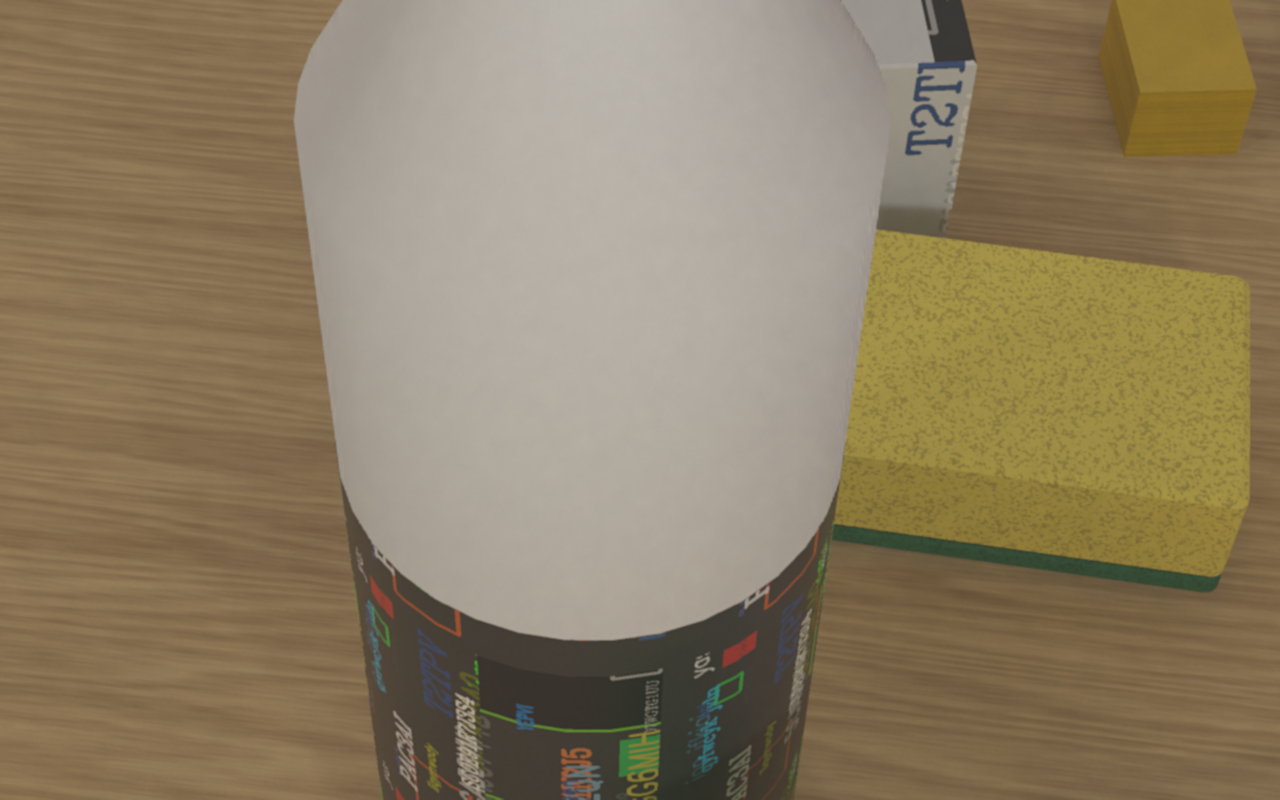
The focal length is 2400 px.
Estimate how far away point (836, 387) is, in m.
0.37
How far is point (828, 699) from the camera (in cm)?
56.3
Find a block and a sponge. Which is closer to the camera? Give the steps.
Block: at (1176, 77), depth ≈ 65.8 cm
Sponge: at (1049, 412), depth ≈ 56.9 cm
Comparison: 56.9 < 65.8
Answer: sponge
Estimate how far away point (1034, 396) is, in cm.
57.2
